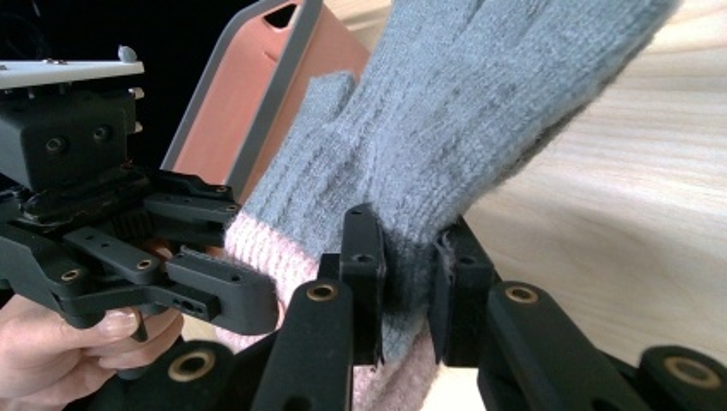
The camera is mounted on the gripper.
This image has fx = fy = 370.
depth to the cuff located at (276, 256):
13.6 cm
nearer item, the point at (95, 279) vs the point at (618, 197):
The point at (95, 279)
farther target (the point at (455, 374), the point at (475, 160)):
The point at (455, 374)
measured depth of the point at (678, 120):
17.1 cm
